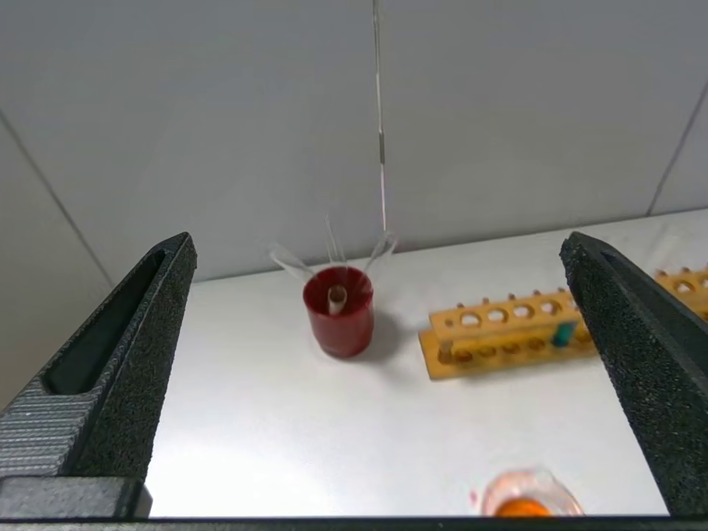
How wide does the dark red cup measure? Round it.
Around 7 cm, I'd say.
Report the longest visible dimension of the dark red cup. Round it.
Maybe 11 cm.
